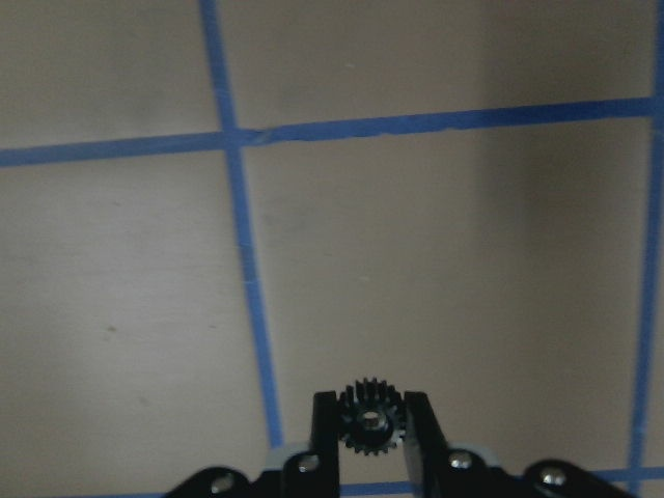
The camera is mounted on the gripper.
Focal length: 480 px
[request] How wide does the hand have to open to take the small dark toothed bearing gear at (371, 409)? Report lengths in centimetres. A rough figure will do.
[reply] 2cm
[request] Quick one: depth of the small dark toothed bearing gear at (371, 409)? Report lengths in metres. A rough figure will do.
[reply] 0.14m
